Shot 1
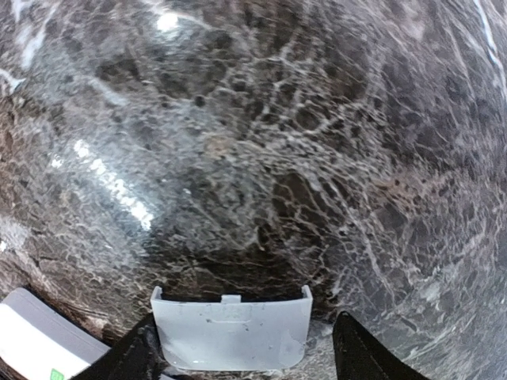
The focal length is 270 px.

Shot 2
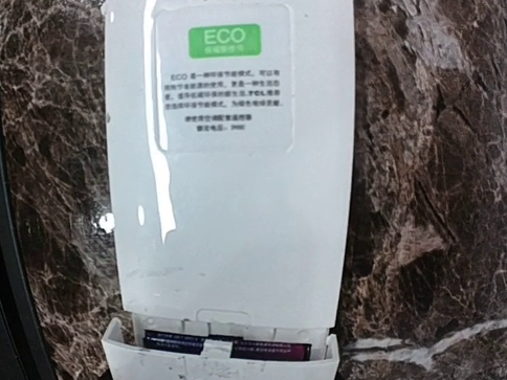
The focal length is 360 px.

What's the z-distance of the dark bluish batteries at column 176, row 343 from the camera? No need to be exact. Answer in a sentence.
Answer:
Its depth is about 0.08 m.
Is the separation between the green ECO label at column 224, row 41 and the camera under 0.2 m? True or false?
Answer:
true
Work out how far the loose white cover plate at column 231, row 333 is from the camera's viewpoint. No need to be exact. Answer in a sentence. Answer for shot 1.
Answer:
Its depth is about 0.08 m.
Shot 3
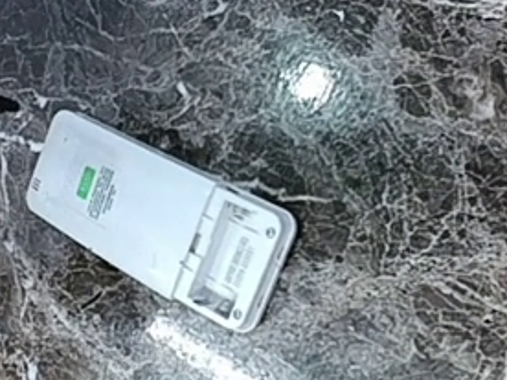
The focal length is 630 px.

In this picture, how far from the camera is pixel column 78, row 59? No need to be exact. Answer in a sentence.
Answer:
Its depth is about 0.32 m.
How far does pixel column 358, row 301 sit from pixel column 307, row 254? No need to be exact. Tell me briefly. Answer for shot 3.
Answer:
Somewhere around 0.03 m.
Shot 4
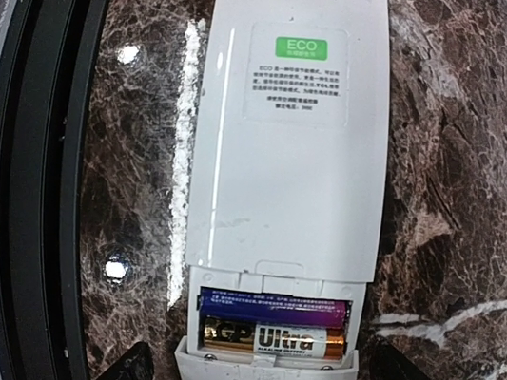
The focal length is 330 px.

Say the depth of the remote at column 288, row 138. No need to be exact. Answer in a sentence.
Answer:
Its depth is about 0.09 m.
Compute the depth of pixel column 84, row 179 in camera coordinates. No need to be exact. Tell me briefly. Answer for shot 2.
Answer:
Maybe 0.10 m.
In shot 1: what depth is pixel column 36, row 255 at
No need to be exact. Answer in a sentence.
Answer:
It's 0.09 m away.
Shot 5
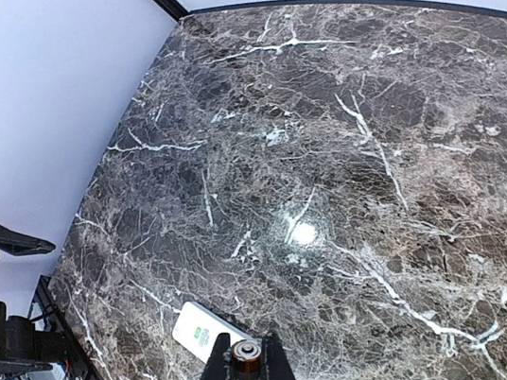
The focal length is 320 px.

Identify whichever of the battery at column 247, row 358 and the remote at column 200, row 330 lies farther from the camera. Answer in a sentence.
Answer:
The farther one is the remote.
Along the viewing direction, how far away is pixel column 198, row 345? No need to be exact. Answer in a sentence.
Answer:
It's 0.35 m away.
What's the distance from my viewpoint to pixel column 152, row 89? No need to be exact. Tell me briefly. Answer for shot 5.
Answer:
0.62 m.
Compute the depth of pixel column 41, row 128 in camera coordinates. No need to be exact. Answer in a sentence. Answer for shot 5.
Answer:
I'd estimate 0.56 m.
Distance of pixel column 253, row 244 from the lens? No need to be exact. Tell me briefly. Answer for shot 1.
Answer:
Roughly 0.09 m.
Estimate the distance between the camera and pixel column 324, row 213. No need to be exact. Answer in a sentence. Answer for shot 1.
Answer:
I'd estimate 0.09 m.
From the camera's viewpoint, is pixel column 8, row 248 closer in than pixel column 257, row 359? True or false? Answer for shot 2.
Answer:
false
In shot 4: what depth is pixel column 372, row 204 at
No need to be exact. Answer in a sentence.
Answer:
It's 0.08 m away.
